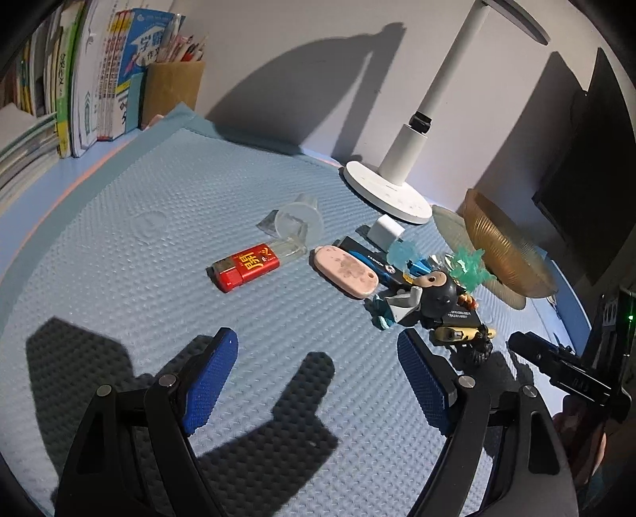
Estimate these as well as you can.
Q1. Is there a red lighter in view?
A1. Yep

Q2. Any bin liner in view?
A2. Nope

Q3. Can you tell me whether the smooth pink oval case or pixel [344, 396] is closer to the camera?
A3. Pixel [344, 396]

